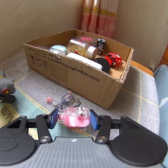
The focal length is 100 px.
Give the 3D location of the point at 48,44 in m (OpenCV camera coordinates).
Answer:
(-0.113, -0.133, 0.282)

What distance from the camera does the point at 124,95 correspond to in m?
0.227

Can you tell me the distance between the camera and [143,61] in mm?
1155

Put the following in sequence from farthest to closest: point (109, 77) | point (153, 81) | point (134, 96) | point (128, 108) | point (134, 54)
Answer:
point (134, 54) > point (153, 81) > point (134, 96) > point (128, 108) > point (109, 77)

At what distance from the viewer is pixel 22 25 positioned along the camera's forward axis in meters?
0.292

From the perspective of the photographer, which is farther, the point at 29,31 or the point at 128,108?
the point at 29,31

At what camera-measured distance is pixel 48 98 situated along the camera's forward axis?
0.598ft

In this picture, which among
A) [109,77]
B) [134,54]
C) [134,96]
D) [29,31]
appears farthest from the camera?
[134,54]

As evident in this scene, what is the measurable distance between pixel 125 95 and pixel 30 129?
0.226 meters

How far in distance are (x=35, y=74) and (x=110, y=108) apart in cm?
20.5

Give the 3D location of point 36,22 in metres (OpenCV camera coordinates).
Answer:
(-0.217, -0.298, 0.348)

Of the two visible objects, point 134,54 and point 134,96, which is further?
point 134,54

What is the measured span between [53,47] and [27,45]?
9.4 centimetres

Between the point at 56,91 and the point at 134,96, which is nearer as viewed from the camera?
the point at 56,91

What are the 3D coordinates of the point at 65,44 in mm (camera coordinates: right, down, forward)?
(-72, -157, 357)

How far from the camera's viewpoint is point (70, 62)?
0.536ft

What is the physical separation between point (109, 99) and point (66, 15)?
0.604m

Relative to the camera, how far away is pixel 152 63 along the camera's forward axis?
1.092 meters

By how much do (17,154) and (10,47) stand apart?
16.54 inches

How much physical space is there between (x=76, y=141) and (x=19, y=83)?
0.225 meters

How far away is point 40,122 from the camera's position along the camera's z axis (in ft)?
0.246

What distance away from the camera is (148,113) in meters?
0.197

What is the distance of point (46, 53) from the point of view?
0.588ft
